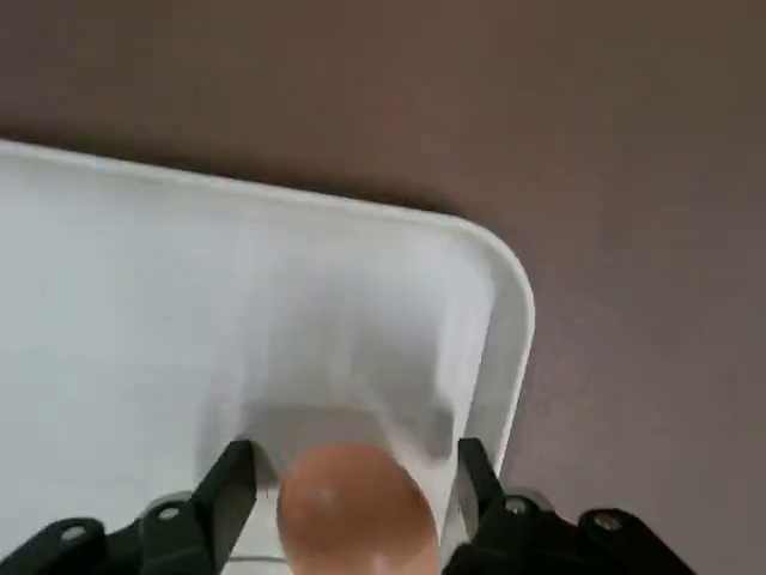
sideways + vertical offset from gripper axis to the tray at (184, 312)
Left 5.3 centimeters, up 4.9 centimeters
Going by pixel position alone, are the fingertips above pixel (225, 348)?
No
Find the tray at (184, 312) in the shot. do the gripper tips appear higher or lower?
Lower
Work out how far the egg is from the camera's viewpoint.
Approx. 12.7 centimeters
